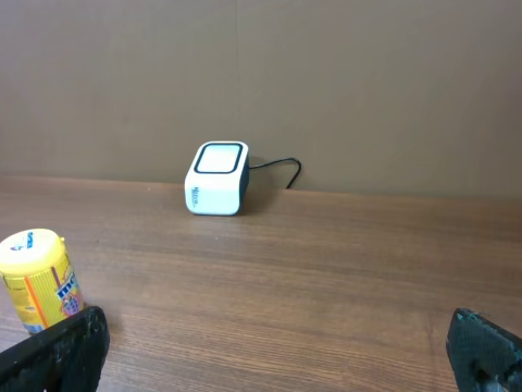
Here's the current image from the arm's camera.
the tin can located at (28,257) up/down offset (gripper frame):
11.1 cm down.
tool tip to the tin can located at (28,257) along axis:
19.0 cm.
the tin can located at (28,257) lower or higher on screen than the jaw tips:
Higher.
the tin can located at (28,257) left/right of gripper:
Left.
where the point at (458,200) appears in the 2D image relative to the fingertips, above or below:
Above.
